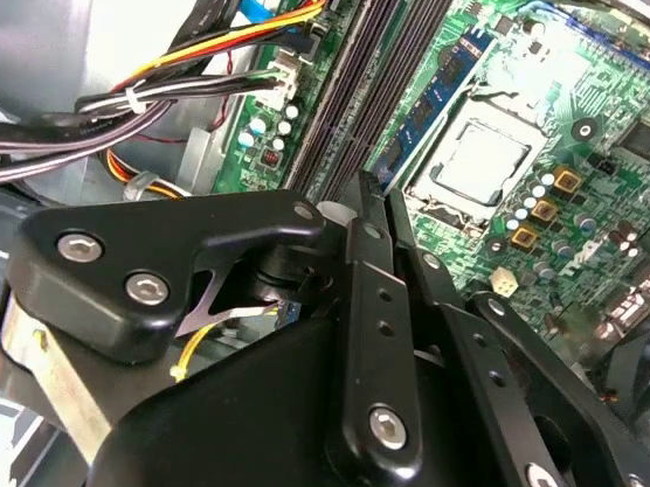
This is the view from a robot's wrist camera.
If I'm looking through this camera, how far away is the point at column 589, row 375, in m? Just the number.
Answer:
0.252
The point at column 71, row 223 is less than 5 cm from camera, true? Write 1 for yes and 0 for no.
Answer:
0
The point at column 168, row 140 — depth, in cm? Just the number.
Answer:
25.5
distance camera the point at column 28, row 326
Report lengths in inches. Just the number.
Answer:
3.0
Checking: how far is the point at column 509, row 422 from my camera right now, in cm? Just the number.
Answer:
7.6
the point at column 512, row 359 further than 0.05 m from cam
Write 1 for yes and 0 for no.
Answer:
1
